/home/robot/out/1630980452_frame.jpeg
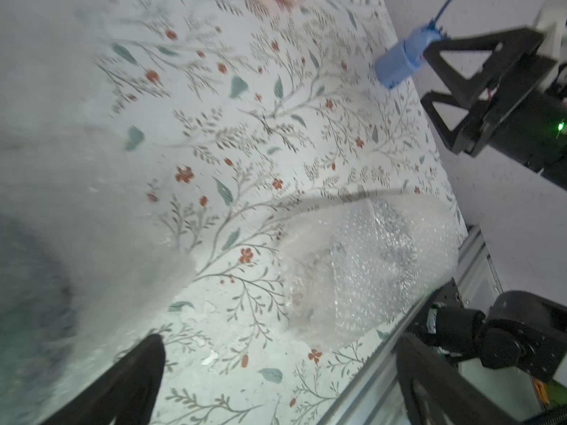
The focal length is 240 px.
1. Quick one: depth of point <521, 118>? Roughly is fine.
The distance between the camera and point <521, 118> comes out to 215 mm.
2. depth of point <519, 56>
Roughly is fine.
Relative to the camera, point <519, 56> sits at a depth of 200 mm.
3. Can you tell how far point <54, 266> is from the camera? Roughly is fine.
In this image, the depth of point <54, 266> is roughly 170 mm.
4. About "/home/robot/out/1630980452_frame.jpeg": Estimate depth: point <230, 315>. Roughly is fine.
From the lens, point <230, 315> is about 227 mm away.
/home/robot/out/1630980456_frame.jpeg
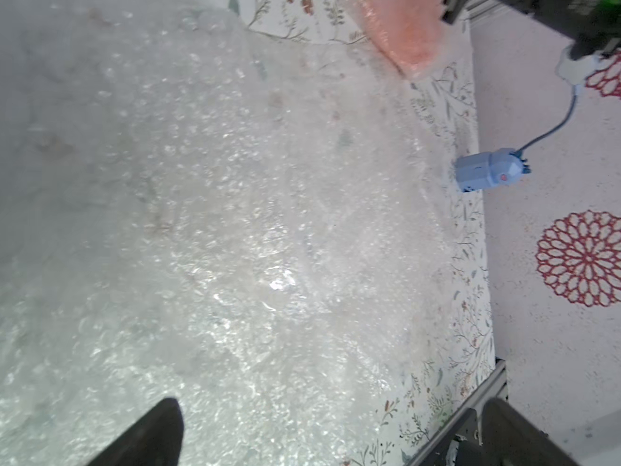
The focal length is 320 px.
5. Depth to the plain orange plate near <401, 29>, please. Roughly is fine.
From the viewpoint of this photo, the plain orange plate near <401, 29> is 373 mm away.
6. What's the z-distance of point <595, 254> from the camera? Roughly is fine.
The depth of point <595, 254> is 541 mm.
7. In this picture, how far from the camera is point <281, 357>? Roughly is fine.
Along the camera's viewing axis, point <281, 357> is 253 mm out.
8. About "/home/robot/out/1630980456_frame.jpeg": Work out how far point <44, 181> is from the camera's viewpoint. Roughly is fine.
Along the camera's viewing axis, point <44, 181> is 170 mm out.
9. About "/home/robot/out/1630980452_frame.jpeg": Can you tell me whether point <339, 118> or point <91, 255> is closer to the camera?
Checking point <339, 118> against point <91, 255>, the one with less depth is point <91, 255>.
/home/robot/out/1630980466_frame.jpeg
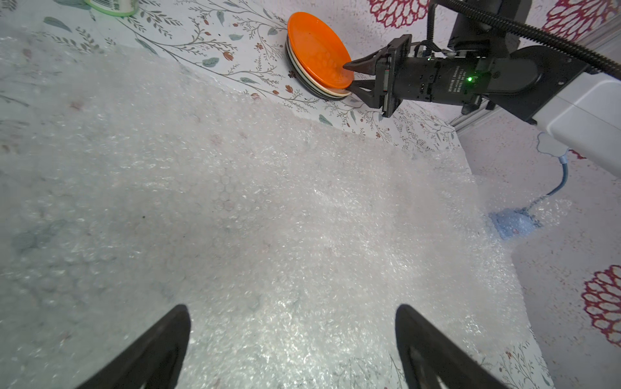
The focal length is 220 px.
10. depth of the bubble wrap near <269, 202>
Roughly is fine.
The distance between the lens and the bubble wrap near <269, 202> is 264 mm.
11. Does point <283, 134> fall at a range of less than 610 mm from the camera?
Yes.
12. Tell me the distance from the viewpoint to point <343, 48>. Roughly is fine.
Point <343, 48> has a depth from the camera of 429 mm.
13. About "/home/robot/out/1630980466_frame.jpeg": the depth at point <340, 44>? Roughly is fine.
Point <340, 44> sits 427 mm from the camera.
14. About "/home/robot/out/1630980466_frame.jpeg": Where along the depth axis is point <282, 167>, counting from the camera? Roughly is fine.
In camera coordinates, point <282, 167> has a depth of 293 mm.
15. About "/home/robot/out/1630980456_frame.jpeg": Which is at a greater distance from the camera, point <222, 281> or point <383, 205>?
Of point <222, 281> and point <383, 205>, the one sitting further away is point <383, 205>.
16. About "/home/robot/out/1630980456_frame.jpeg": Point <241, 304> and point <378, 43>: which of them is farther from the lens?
Given point <241, 304> and point <378, 43>, the farther one from the lens is point <378, 43>.
